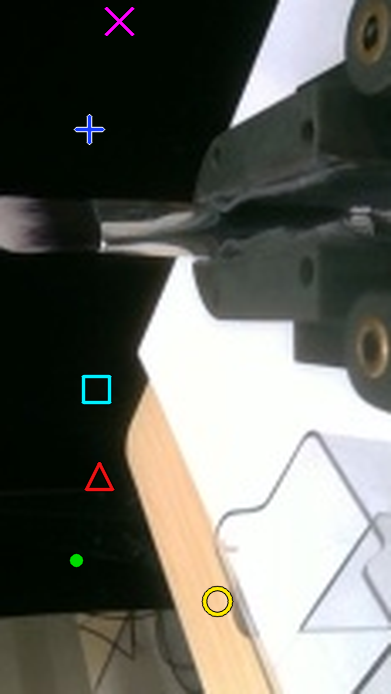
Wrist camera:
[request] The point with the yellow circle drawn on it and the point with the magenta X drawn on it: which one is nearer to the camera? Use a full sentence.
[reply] Depth-wise, of the point with the yellow circle drawn on it and the point with the magenta X drawn on it, the nearer is the point with the yellow circle drawn on it.
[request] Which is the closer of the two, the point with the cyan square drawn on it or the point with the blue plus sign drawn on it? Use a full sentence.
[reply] In the depth comparison of the point with the cyan square drawn on it and the point with the blue plus sign drawn on it, the closer one is the point with the blue plus sign drawn on it.
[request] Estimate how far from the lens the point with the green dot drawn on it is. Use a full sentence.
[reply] The camera sees the point with the green dot drawn on it at a depth of 146 cm.
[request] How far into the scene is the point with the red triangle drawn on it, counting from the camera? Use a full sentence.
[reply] In camera coordinates, the point with the red triangle drawn on it has a depth of 156 cm.
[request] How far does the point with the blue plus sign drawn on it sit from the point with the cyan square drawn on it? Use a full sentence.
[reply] The actual distance between the point with the cyan square drawn on it and the point with the blue plus sign drawn on it is close to 51 cm.
